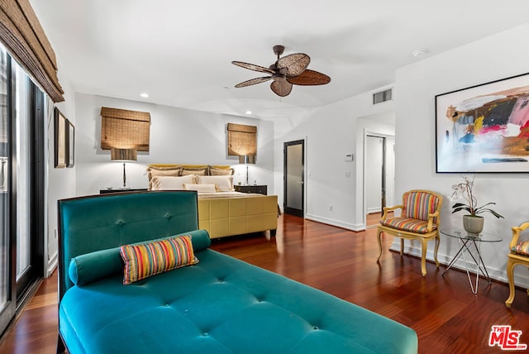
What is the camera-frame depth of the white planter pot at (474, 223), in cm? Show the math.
Edges: (462, 223), (484, 223)
Real size parallel to the image plane ~ 21.1 cm
Size in the image = 484 - 462 = 22 px
Focal length ~ 260 px
Depth = focal length * real size / size in the image = 260 * 21.1 / 22 = 249.4 cm
